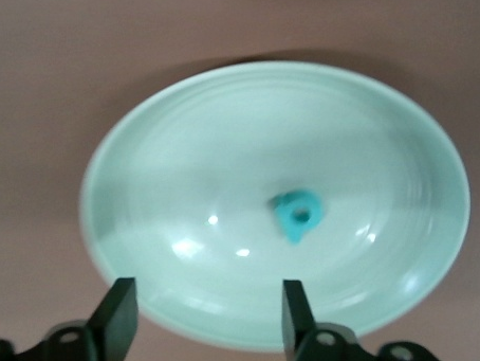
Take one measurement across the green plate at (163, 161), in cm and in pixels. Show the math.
Physical size ≈ 21.0 cm
Edge pixels: (84, 242), (463, 168)
Size in pixels = sqrt((463 - 84)^2 + (242 - 168)^2) = 386 px
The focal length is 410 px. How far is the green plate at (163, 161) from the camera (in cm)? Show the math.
Distance = focal length * physical size / size in pixels = 410 * 21.0 / 386 = 22.3 cm
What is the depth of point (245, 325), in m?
0.276
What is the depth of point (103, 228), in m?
0.235
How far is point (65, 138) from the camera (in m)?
0.221
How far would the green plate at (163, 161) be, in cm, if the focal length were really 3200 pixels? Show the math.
Distance = focal length * physical size / size in pixels = 3200 * 21.0 / 386 = 174.1 cm
